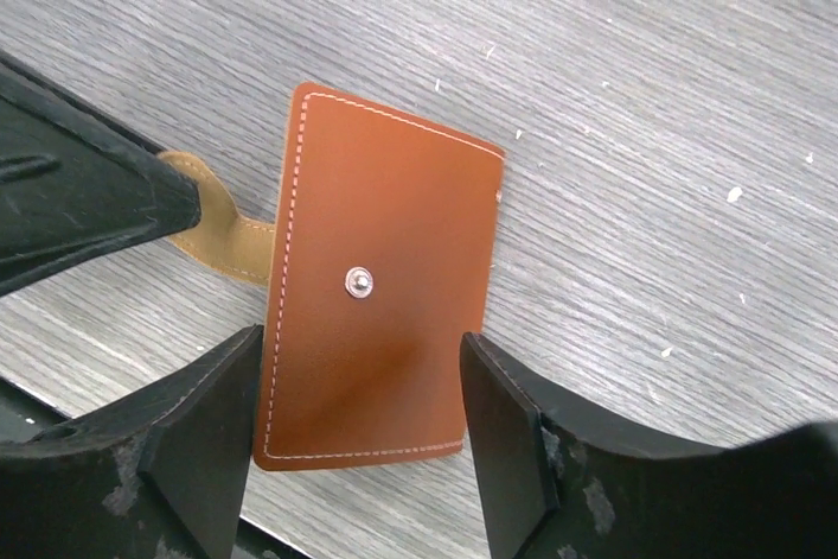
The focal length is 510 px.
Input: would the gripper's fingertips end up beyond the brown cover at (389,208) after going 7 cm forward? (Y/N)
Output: Y
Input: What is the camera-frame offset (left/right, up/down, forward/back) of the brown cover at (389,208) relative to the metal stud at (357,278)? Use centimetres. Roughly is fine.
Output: Right by 1 cm, up by 2 cm and forward by 0 cm
